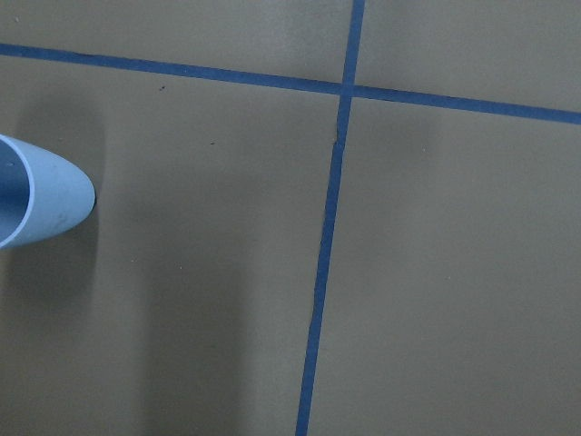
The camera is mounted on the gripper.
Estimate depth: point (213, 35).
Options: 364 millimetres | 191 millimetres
364 millimetres
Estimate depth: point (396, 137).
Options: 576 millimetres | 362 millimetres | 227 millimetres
362 millimetres
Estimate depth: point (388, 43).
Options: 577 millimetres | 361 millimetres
361 millimetres
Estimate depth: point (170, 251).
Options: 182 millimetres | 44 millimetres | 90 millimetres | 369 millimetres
369 millimetres
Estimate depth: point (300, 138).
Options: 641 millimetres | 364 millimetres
364 millimetres
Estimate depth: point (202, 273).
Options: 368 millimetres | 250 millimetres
368 millimetres
